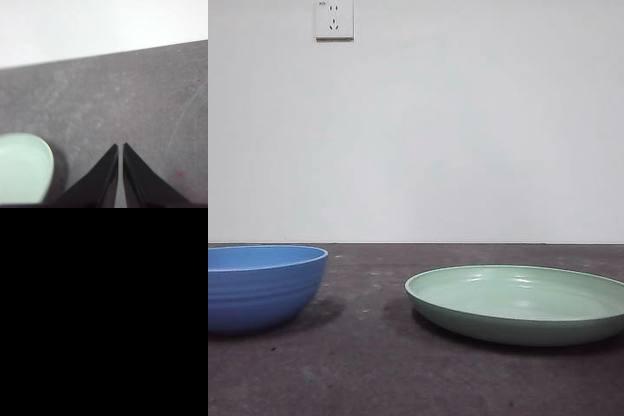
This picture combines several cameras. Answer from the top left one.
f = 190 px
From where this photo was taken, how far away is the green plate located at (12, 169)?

Around 30.2 centimetres.

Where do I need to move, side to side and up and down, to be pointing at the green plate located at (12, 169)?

I'd say 16.6 centimetres to the left and 13.2 centimetres down.

